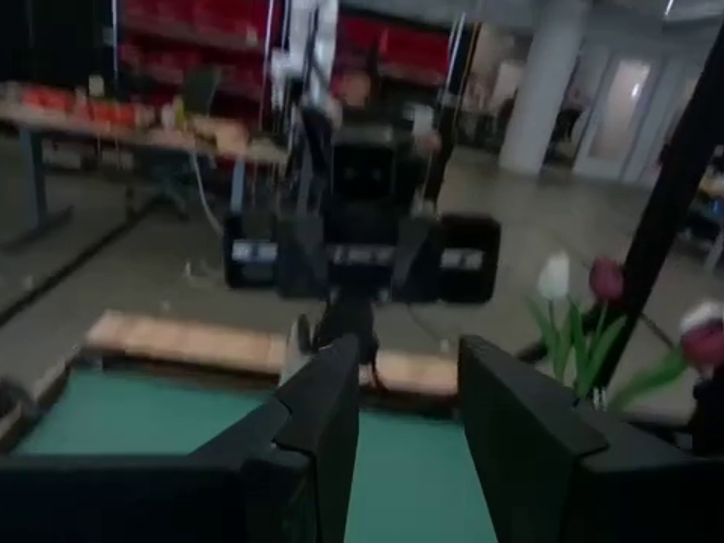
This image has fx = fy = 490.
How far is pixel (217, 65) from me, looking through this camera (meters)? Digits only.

3.94

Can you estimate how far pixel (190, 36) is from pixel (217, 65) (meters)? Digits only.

0.29

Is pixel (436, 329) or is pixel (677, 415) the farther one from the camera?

pixel (436, 329)

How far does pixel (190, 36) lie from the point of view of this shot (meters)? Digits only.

3.88

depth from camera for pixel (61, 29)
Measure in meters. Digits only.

3.93

